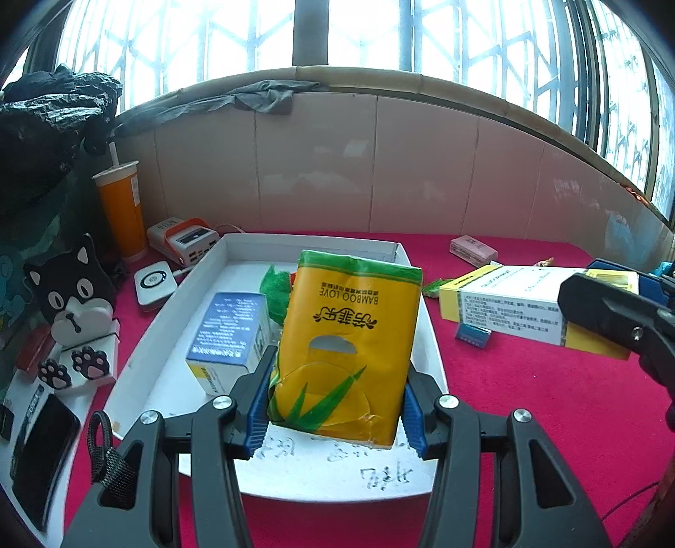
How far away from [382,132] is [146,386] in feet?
1.488

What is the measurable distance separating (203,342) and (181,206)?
0.350m

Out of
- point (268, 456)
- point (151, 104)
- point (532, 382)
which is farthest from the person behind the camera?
point (151, 104)

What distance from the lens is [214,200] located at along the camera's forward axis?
15.93 inches

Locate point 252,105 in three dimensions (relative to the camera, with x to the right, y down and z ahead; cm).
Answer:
(-12.4, -27.1, 31.2)

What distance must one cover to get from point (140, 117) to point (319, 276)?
0.481 meters

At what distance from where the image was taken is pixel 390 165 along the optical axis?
39.4cm

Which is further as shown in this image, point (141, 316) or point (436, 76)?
point (436, 76)

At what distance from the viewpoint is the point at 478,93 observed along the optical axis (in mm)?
338

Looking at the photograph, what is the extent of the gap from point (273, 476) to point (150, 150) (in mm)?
507

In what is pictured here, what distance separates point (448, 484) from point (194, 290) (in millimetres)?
293

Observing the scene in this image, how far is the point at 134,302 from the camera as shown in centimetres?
26.7

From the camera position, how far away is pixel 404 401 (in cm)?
8.6

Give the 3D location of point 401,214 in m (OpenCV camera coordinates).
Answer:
(0.121, -0.124, 0.445)

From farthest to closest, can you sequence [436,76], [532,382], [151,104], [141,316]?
[436,76] > [151,104] > [141,316] > [532,382]

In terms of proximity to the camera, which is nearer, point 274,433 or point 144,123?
point 274,433

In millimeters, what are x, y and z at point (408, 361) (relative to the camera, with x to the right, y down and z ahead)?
(27, 28, 90)

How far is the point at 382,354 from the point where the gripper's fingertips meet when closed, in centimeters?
4.7

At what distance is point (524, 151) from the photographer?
14.46 inches

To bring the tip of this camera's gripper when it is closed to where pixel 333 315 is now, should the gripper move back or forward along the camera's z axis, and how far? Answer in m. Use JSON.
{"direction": "back", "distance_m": 0.038}

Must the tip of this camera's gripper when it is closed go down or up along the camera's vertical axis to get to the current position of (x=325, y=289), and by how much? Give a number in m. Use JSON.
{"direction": "up", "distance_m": 0.033}

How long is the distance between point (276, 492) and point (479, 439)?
14.2 centimetres

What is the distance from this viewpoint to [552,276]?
0.096 meters

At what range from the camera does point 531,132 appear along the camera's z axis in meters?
0.379

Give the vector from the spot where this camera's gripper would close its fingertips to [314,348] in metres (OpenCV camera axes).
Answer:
(-0.007, -0.012, -0.041)

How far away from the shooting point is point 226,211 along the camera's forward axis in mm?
420

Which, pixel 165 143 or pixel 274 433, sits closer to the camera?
pixel 274 433
